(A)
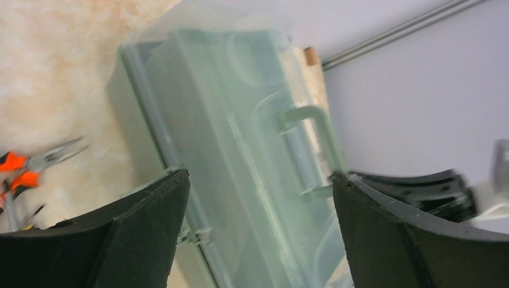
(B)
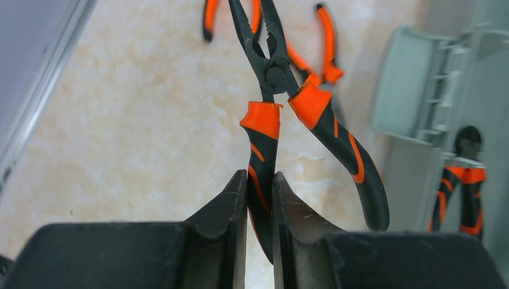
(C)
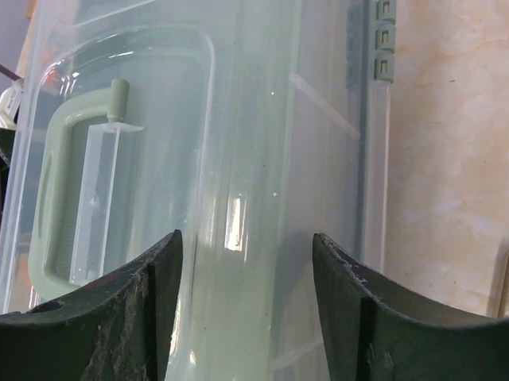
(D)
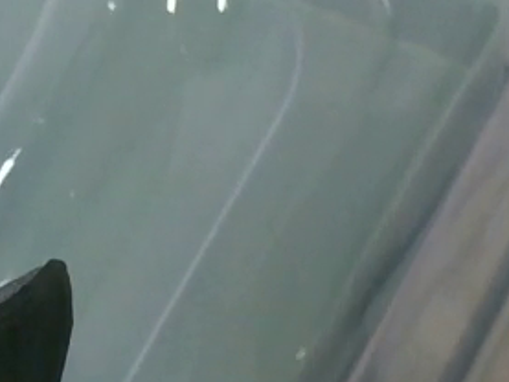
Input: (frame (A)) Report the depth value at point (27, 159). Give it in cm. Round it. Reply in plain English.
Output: Depth: 30 cm.
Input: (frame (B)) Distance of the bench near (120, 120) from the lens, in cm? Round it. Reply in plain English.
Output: Somewhere near 31 cm.
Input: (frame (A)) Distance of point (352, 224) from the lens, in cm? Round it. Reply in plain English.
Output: Close to 12 cm.
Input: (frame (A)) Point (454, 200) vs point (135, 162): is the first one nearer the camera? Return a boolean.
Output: True
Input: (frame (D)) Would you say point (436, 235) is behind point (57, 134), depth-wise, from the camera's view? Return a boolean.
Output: False
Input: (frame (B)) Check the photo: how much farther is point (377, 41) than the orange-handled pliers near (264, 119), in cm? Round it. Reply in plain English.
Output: Looks like 18 cm.
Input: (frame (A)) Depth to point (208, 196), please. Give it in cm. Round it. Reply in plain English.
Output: The depth is 33 cm.
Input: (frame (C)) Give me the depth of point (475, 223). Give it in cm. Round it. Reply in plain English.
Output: 27 cm, roughly.
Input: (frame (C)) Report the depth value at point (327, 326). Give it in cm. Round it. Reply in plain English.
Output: Estimated at 12 cm.
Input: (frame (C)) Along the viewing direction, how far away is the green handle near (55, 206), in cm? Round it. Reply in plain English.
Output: Roughly 19 cm from the viewpoint.
